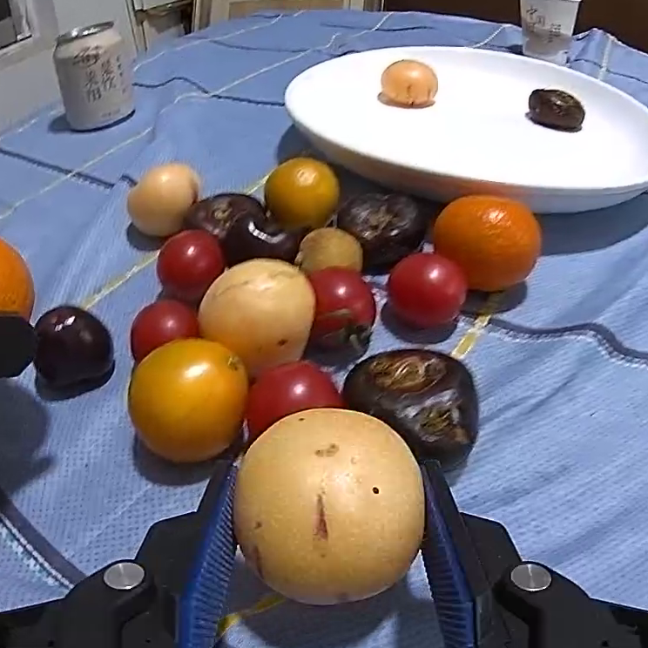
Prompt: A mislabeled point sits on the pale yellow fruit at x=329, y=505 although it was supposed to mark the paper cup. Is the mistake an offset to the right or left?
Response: Left

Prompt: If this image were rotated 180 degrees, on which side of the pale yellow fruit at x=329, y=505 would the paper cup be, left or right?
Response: Left

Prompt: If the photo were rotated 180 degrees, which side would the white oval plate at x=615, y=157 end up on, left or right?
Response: Left

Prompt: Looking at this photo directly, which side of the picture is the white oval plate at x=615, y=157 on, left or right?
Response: Right

